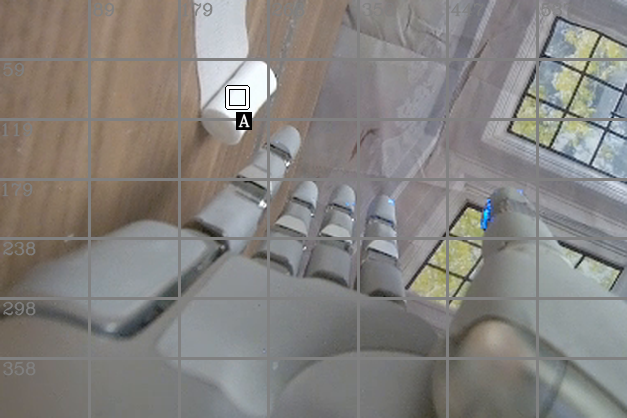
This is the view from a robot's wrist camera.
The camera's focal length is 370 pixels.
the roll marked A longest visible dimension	5.6 cm
